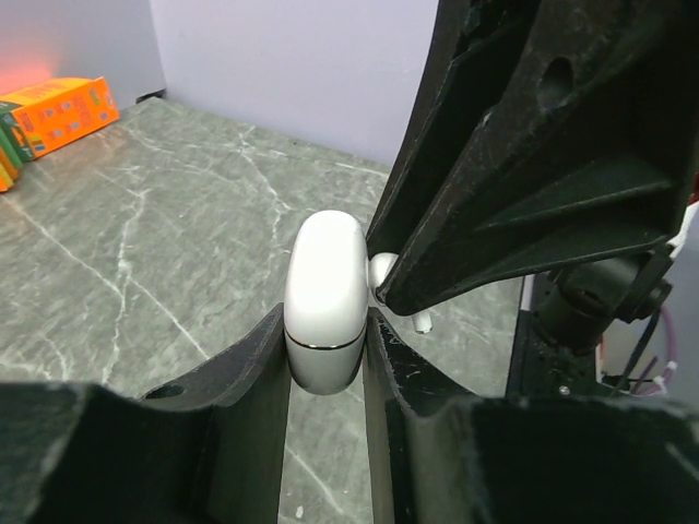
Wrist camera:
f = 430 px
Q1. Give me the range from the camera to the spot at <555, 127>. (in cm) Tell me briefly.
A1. Its depth is about 8.0cm.

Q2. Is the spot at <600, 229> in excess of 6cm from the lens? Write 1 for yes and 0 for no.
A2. 1

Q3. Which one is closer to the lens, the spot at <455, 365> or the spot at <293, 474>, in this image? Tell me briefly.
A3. The spot at <293, 474>.

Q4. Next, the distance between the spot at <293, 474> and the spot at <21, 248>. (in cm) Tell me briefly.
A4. Roughly 41.0cm in a straight line.

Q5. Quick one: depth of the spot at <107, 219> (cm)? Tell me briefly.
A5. Roughly 53.7cm.

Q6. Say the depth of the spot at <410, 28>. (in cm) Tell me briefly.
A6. Depth: 59.7cm.

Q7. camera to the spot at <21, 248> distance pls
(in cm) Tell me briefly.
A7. Around 48.9cm.

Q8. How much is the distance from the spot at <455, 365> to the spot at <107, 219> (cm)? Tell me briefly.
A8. Around 45.5cm, point to point.

